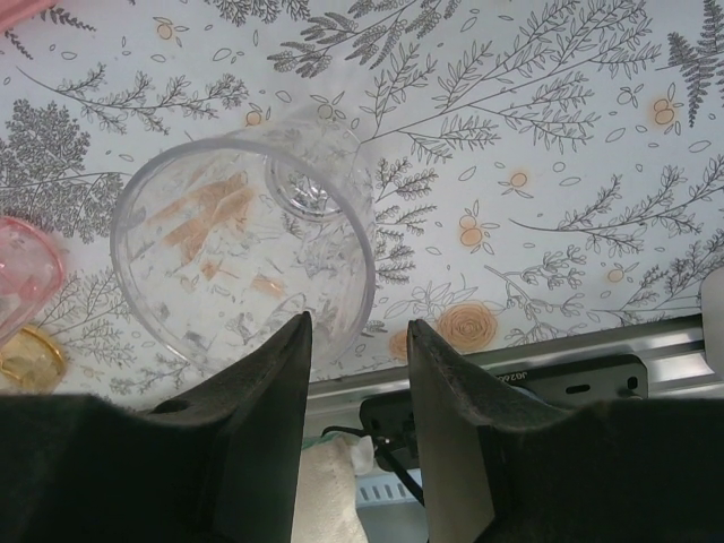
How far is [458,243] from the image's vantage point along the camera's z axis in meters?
0.274

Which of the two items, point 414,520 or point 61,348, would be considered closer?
point 61,348

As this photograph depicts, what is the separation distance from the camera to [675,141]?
23.8 cm

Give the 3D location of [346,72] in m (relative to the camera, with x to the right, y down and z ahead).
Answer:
(-0.009, -0.105, 0.237)

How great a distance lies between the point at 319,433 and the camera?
347mm

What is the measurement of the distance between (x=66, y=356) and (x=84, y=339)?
0.027 m

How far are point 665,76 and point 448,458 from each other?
242mm

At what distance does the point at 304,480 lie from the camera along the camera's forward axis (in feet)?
0.830

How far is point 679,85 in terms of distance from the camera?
0.226 m

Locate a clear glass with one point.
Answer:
(243, 242)

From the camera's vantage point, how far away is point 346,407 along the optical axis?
33.8cm

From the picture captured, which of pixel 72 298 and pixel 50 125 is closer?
pixel 50 125

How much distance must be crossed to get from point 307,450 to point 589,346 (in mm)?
196

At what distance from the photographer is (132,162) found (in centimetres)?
26.9

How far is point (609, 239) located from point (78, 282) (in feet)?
1.154

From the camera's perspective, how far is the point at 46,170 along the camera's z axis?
27.6 centimetres

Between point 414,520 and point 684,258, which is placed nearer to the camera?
point 684,258

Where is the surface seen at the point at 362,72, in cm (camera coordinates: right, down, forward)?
(-0.1, -10.5, 23.6)
